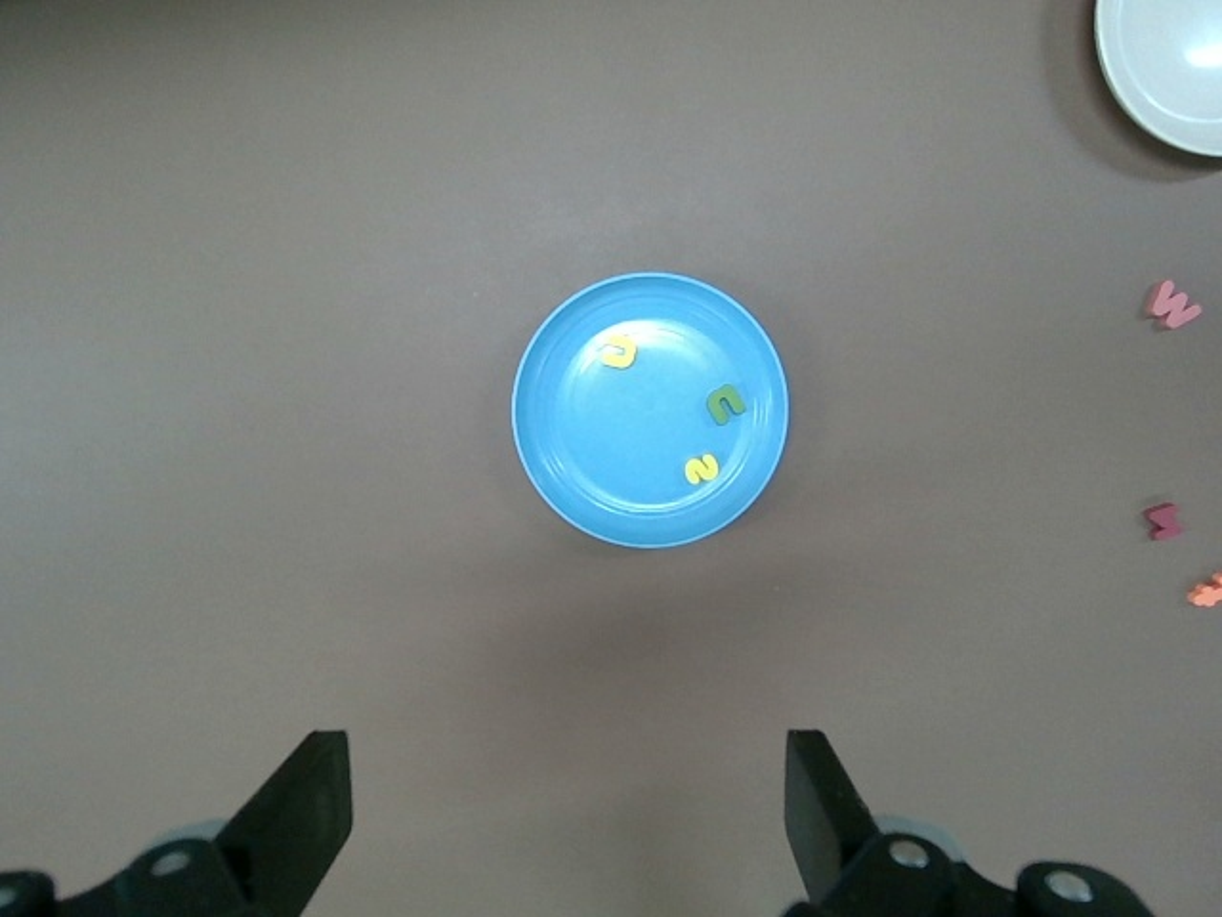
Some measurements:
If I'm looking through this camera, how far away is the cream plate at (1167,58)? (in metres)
0.504 m or so.
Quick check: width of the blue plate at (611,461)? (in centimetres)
Somewhere near 19.9 cm.
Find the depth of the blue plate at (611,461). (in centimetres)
Roughly 55.5 cm.
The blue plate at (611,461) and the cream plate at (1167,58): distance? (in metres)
Close to 0.473 m.
